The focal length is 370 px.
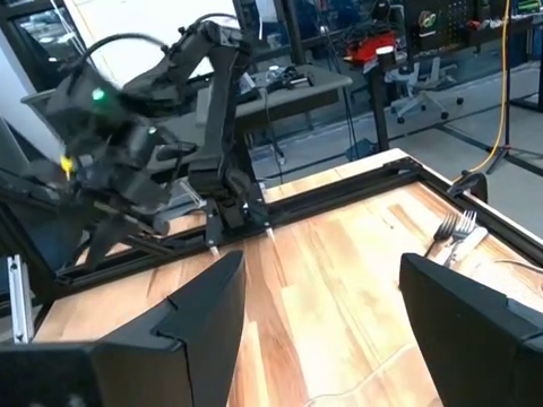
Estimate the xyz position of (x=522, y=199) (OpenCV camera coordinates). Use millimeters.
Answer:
(1385, -22, 1917)

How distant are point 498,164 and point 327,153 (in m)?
1.37

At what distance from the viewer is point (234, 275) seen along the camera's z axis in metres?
0.09

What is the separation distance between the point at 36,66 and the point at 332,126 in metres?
2.70

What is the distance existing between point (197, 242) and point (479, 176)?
519 millimetres

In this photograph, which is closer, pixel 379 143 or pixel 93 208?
pixel 93 208

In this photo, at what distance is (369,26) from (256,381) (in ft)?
8.73

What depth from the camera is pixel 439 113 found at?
3292 millimetres

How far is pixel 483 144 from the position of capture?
2606 mm

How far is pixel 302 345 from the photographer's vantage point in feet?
1.45

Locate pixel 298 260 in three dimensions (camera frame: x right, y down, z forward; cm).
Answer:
(4.4, 9.2, 59.3)

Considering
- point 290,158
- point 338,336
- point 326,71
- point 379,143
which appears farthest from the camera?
point 290,158

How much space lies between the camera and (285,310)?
1.653 ft

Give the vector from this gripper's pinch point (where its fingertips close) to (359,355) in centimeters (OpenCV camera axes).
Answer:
(8.1, 15.3, 29.8)

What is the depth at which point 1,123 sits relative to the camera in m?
1.72

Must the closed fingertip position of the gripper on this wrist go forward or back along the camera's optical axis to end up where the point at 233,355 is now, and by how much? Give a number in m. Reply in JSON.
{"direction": "back", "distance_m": 0.017}

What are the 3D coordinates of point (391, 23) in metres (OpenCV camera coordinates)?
(0.811, -1.213, 2.394)

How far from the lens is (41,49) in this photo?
3.21 m

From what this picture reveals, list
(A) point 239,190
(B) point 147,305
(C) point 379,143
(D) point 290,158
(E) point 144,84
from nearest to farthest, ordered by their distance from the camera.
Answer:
1. (E) point 144,84
2. (B) point 147,305
3. (A) point 239,190
4. (C) point 379,143
5. (D) point 290,158

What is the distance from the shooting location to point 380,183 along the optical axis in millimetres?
711

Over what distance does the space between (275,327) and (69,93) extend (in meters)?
0.38

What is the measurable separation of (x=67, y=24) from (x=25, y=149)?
3.652 ft

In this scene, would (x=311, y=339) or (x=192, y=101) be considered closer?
(x=311, y=339)

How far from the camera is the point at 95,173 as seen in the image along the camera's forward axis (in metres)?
0.44

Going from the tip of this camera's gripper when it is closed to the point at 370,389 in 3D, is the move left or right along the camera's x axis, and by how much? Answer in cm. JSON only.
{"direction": "right", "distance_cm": 8.3}

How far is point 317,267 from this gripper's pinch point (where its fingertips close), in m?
0.47

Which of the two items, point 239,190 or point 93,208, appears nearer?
point 93,208
